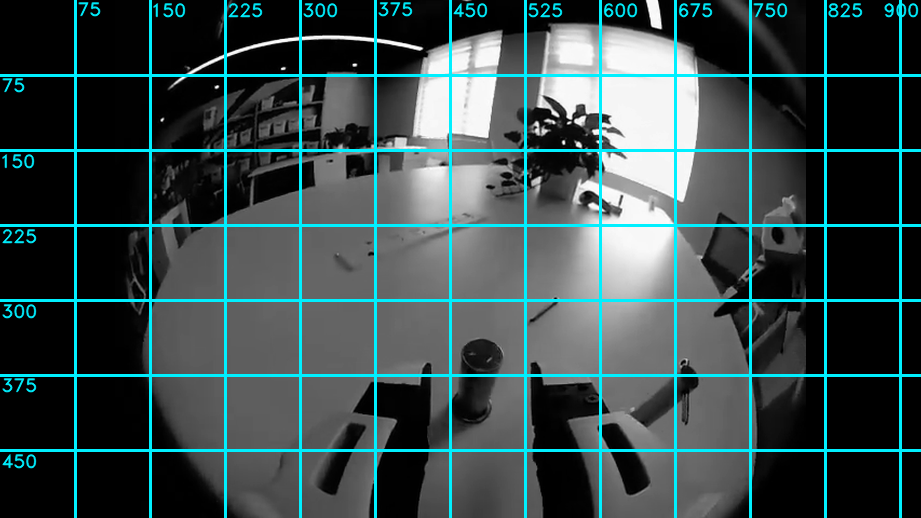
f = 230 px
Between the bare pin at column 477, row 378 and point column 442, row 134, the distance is 3.839 m.
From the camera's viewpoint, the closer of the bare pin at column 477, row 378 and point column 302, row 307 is the bare pin at column 477, row 378.
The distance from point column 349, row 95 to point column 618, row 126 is 5.055 m.
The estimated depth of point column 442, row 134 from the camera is 3.242 m.
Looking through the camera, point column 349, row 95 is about 3.368 m away.
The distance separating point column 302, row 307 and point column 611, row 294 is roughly 0.377 m.
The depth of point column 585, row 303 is 0.249 m.
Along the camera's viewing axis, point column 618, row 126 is 1.681 m out.
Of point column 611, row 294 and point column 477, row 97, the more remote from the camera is point column 477, row 97.
